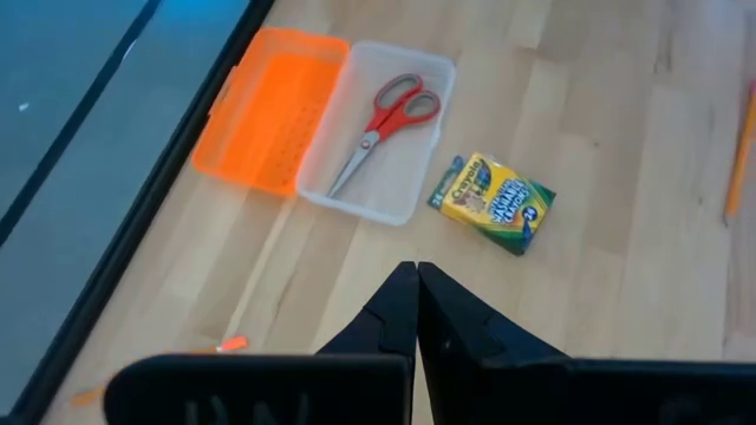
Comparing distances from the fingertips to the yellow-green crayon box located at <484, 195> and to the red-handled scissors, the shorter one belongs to the yellow-green crayon box.
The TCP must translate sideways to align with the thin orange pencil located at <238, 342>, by 16.2 centimeters to the left.
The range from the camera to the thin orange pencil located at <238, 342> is 40.2 centimeters.
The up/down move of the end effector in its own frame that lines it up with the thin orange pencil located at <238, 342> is 20.7 centimeters down.
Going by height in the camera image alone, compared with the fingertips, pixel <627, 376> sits lower.
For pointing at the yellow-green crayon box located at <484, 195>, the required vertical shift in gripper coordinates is down.
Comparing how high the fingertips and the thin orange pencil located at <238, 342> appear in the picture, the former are higher.
